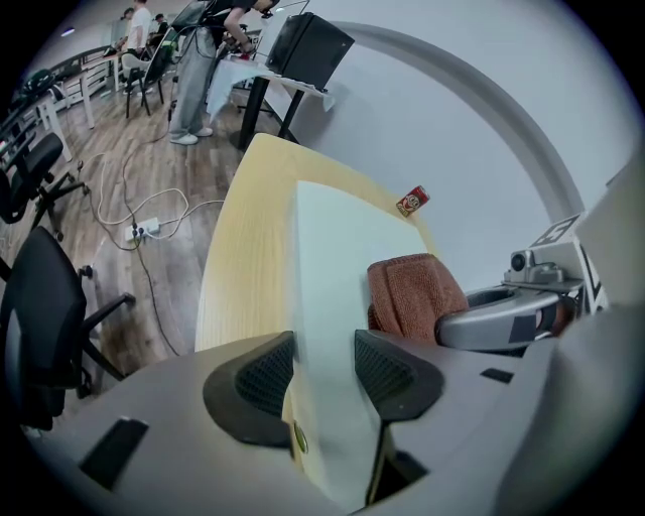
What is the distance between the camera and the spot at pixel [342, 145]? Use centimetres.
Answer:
Around 118.7 cm.
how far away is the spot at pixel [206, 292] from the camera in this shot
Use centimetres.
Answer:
Around 11.8 cm.
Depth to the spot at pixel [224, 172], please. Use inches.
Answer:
Around 40.1 in.
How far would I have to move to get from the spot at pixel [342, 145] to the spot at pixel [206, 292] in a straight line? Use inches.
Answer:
Around 59.6 in.
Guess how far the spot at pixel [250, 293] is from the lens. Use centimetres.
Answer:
Around 13.8 cm.
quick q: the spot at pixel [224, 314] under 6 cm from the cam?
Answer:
No.
